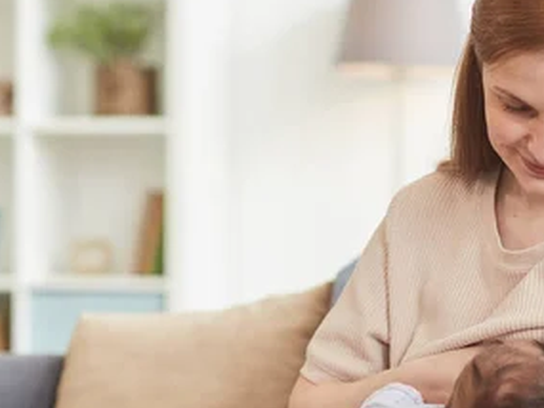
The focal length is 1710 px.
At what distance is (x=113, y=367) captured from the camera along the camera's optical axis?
259 cm

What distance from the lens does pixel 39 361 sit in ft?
8.88

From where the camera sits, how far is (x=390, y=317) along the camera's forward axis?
2010mm

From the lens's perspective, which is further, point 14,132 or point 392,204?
point 14,132

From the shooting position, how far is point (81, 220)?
4.94 meters

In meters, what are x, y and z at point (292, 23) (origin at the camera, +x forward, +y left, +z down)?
(5.00, -0.06, -0.53)

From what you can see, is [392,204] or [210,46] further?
[210,46]

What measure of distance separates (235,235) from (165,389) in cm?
245

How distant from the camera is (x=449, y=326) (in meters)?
1.91

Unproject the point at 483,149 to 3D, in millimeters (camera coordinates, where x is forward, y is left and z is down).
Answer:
(2034, -253, -65)

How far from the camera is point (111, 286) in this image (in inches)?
184

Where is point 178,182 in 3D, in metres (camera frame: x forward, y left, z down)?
(4.65, 0.25, -0.06)

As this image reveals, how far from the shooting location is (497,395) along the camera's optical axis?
5.21 ft

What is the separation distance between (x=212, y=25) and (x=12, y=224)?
0.81 metres

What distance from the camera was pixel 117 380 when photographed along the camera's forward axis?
2.57 meters

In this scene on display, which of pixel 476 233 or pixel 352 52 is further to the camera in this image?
pixel 352 52

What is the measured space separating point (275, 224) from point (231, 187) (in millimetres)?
166

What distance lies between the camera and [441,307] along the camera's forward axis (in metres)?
1.94

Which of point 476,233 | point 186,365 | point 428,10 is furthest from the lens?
point 428,10

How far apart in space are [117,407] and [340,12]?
2.61 metres

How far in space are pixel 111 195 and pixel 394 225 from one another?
9.61 ft

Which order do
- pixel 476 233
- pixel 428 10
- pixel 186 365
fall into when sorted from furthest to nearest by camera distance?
pixel 428 10 > pixel 186 365 > pixel 476 233

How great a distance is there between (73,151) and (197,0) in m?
0.58
